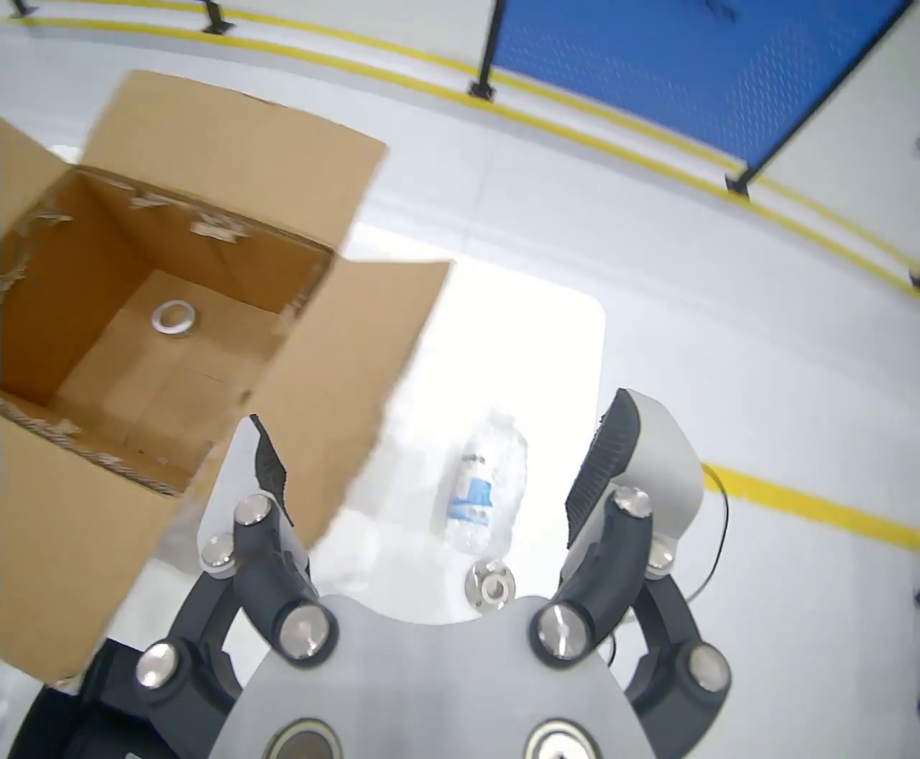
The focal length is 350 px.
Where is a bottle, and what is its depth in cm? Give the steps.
Pixel: (490, 483)
Opposite edges: (471, 553), (507, 414)
Size in the image = √((507 − 471)² + (553 − 414)²) = 144 px
True size ≈ 15.1 cm
Distance = focal length × true size / size in the image = 350 × 15.1 / 144 = 36.7 cm
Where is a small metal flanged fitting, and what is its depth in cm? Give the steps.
Pixel: (490, 586)
Opposite edges: (464, 585), (515, 585)
Size in the image = 515 − 464 = 51 px
True size ≈ 5.4 cm
Distance = focal length × true size / size in the image = 350 × 5.4 / 51 = 37.1 cm
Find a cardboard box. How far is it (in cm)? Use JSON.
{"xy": [215, 198], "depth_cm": 32.2}
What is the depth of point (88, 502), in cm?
21.4
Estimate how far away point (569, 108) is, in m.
1.79
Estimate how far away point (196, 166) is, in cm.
32.6
